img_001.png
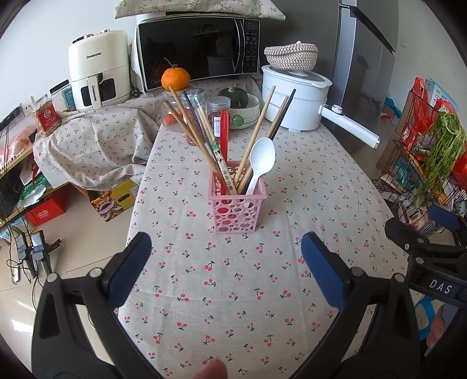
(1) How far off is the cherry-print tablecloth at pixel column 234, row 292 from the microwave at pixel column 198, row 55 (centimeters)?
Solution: 65.4 cm
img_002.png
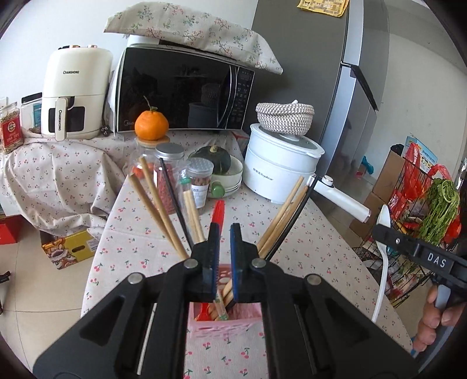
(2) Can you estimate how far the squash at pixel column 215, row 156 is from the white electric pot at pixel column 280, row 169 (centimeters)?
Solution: 16.9 cm
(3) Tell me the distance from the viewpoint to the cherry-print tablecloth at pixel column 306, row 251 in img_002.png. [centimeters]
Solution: 35.9 cm
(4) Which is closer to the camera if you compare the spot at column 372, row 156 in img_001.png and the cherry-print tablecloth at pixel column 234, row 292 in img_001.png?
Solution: the cherry-print tablecloth at pixel column 234, row 292 in img_001.png
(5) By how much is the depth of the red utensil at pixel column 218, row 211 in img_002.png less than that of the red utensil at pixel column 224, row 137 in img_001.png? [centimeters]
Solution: 8.1 cm
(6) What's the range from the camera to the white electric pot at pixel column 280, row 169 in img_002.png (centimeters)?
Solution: 44.2 cm
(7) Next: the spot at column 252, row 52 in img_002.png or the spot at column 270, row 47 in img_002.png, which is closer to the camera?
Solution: the spot at column 252, row 52 in img_002.png
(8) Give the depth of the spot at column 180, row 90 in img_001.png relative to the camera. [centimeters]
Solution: 44.8 cm
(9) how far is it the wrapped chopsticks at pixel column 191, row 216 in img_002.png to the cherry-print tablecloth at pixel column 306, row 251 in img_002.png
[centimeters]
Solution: 31.9 cm
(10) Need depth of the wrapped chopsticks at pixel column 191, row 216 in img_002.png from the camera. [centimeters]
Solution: 16.0 cm
